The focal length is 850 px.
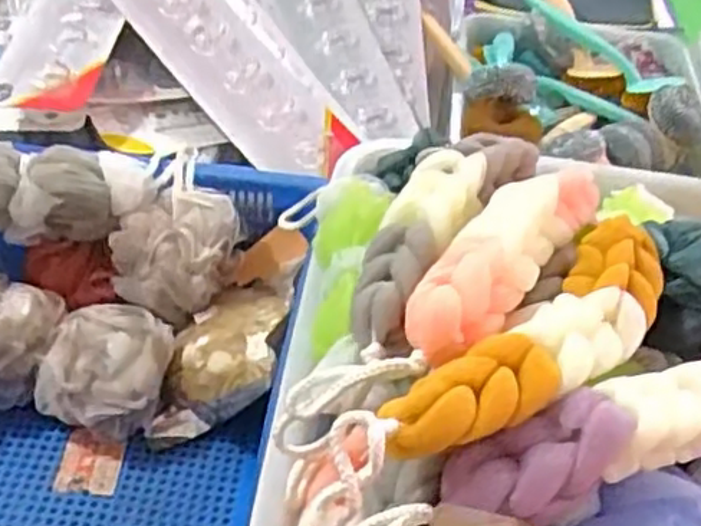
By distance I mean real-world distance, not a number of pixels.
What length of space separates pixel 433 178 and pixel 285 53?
15.33 inches

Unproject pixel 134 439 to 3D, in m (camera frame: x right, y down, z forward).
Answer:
(-0.185, 0.151, 0.712)

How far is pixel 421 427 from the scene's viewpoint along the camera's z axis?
0.43 m

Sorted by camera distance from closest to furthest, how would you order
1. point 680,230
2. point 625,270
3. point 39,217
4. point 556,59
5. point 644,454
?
1. point 644,454
2. point 625,270
3. point 680,230
4. point 39,217
5. point 556,59

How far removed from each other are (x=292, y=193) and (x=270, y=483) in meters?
0.35

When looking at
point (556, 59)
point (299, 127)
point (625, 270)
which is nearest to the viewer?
point (625, 270)

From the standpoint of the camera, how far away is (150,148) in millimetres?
830

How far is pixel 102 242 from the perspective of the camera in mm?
759

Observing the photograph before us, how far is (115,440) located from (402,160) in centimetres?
34.1

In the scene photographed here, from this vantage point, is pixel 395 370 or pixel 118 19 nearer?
pixel 395 370

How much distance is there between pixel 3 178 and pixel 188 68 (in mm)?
246

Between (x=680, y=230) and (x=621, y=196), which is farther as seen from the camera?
(x=621, y=196)

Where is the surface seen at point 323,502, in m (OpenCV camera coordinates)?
(-0.014, 0.129, 0.446)

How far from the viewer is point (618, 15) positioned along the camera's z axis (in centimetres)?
131.2

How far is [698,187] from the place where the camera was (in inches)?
32.39

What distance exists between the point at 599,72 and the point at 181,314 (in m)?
0.65

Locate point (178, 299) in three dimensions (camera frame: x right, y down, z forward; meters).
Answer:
(-0.152, 0.034, 0.752)

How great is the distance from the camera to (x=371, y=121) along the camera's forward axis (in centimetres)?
92.1

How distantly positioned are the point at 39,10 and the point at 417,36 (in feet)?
1.40

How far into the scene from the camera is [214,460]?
27.58 inches

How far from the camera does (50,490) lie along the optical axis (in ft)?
2.24

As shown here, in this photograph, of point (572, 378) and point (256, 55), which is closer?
point (572, 378)

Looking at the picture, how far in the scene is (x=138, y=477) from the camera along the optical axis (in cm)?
69.4
